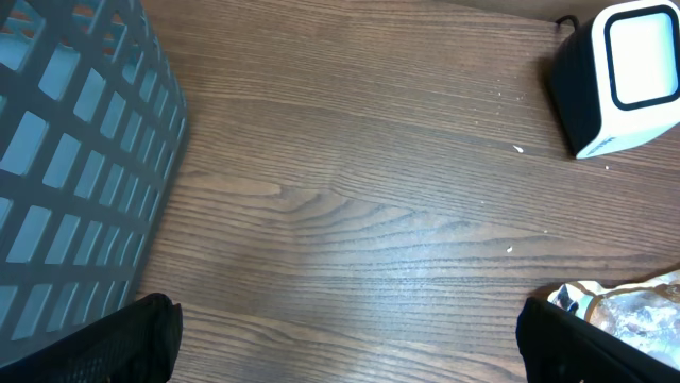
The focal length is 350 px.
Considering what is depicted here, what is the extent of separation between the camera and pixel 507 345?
0.313m

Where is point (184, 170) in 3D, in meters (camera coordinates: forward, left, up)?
(0.338, 0.155, 0.021)

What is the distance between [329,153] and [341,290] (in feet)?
0.440

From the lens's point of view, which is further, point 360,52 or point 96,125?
point 360,52

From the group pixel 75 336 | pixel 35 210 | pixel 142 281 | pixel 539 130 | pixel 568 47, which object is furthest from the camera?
pixel 539 130

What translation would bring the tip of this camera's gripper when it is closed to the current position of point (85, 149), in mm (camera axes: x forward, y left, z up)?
(84, 134, 56)

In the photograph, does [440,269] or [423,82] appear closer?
[440,269]

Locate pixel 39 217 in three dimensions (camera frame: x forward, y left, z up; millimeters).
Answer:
(158, 140, -12)

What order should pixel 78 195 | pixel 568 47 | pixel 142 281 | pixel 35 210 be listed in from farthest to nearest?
pixel 568 47, pixel 142 281, pixel 78 195, pixel 35 210

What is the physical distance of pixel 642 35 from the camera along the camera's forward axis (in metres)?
0.302

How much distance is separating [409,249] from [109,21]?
279 mm

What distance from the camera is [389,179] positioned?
346 millimetres

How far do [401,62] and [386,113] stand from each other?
0.065 meters

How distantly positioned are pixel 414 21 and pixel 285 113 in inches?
7.34

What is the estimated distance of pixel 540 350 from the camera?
0.269 feet

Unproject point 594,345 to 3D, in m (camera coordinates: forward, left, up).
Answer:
(0.067, -0.049, -0.030)

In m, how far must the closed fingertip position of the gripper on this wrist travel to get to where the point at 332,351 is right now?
0.234

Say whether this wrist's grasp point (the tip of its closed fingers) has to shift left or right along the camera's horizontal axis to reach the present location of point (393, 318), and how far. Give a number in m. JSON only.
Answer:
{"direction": "right", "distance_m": 0.048}

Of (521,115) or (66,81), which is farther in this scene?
(521,115)

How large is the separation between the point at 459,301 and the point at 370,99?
22.1 cm

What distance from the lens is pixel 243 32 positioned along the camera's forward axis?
1.248 feet

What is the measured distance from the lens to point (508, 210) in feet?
1.130

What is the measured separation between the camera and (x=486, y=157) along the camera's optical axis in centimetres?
35.8

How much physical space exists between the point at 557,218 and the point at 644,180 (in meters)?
0.111

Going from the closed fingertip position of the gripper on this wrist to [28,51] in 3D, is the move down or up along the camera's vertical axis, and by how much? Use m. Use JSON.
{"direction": "up", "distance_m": 0.090}

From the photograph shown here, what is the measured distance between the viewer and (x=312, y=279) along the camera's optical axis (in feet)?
1.044

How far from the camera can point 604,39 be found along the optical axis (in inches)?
11.79
